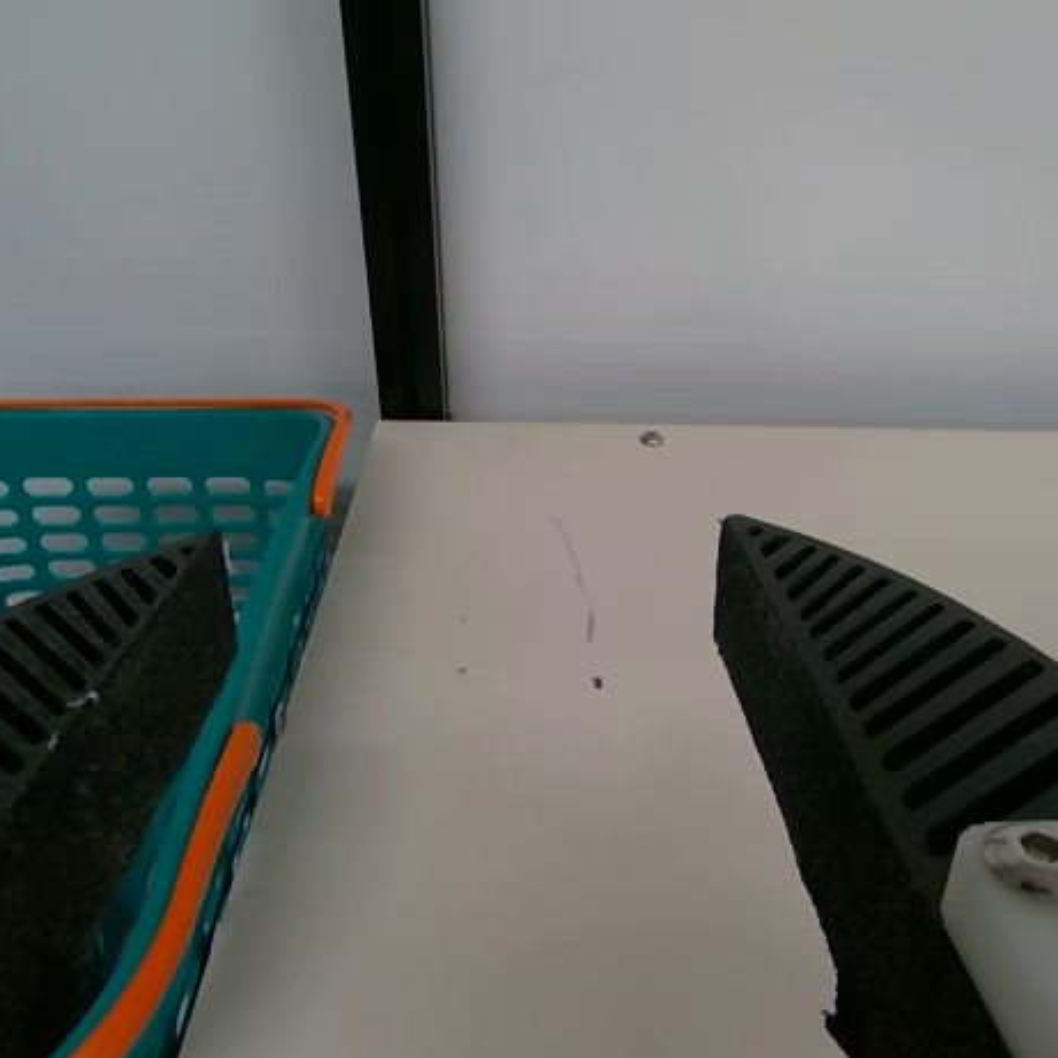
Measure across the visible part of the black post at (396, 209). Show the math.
True size ≈ 4.2 cm
Edge pixels: (361, 211), (437, 207)
Apparent size = sqrt((437 - 361)^2 + (211 - 207)^2) = 76 px
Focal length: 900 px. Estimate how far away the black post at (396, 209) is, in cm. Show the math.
Depth = focal length * true size / apparent size = 900 * 4.2 / 76 = 49.7 cm
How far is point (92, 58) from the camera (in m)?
0.481
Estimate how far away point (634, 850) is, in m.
0.336
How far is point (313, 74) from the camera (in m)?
0.484
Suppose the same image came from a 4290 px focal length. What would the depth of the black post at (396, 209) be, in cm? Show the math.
Depth = focal length * true size / apparent size = 4290 * 4.2 / 76 = 237.1 cm
